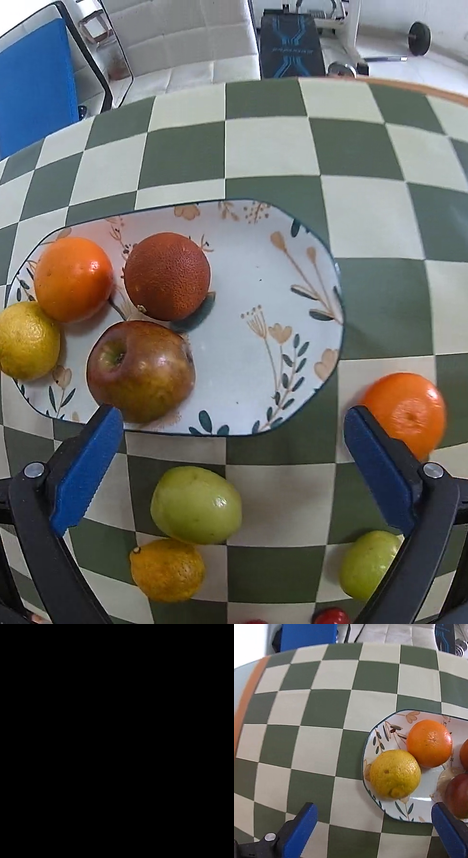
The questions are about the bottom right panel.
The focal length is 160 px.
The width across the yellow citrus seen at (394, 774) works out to 2.3 inches.
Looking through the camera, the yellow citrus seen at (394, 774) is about 6.6 inches away.
